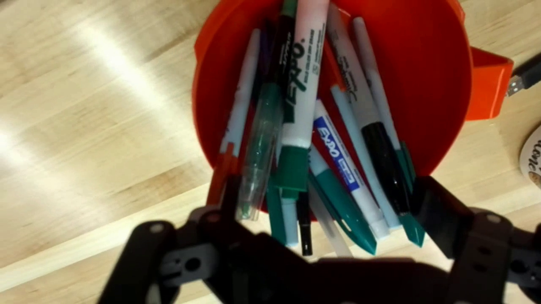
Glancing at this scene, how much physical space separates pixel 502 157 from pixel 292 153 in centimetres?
22.2

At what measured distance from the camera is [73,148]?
0.803ft

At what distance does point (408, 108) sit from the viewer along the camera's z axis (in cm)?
19.8

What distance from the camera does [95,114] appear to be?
0.759ft

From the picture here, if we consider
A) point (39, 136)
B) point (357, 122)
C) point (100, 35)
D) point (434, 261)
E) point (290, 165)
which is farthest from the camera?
point (434, 261)

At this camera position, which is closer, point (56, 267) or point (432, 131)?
point (432, 131)

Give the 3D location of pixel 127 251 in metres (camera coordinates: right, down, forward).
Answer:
(-0.043, 0.030, 0.094)

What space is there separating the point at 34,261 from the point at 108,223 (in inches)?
3.79

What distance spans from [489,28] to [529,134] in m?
0.105

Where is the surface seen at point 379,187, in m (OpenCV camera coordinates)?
(0.060, 0.020, 0.171)

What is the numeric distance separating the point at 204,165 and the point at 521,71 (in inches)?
9.79

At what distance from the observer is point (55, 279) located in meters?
0.320

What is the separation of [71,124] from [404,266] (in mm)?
244

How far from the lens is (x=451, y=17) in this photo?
0.505ft

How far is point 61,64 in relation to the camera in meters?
0.212

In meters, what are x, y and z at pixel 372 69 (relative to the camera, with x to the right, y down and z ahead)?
(0.060, -0.049, 0.182)

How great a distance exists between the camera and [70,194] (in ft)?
0.877

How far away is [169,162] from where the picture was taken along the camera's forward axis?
0.836 ft

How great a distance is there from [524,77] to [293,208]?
7.84 inches

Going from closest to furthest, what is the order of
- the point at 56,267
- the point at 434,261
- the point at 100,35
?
the point at 100,35 → the point at 56,267 → the point at 434,261

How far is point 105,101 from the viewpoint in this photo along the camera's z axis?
226mm

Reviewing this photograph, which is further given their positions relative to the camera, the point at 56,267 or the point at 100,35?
the point at 56,267

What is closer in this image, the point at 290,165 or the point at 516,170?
the point at 290,165
